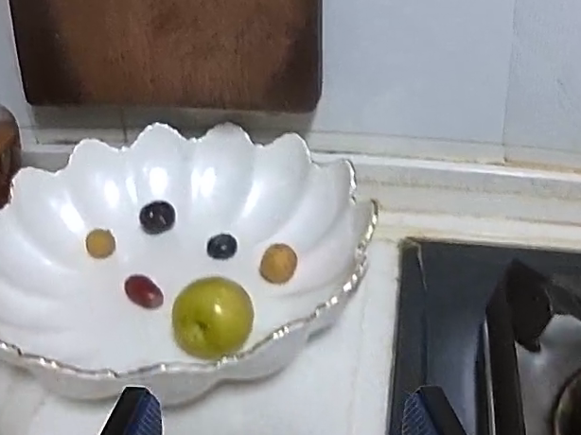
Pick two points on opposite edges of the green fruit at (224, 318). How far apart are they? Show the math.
Physical size ≈ 4.8 cm
Opposite edges: (171, 318), (253, 318)
Size in pixels = 253 - 171 = 82 px
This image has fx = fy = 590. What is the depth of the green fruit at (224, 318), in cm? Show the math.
Distance from the camera = focal length * physical size / size in pixels = 590 * 4.8 / 82 = 34.5 cm
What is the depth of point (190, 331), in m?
0.334
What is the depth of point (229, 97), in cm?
45.0
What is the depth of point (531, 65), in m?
0.418
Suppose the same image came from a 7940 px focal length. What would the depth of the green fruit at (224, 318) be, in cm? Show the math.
Distance from the camera = focal length * physical size / size in pixels = 7940 * 4.8 / 82 = 464.8 cm
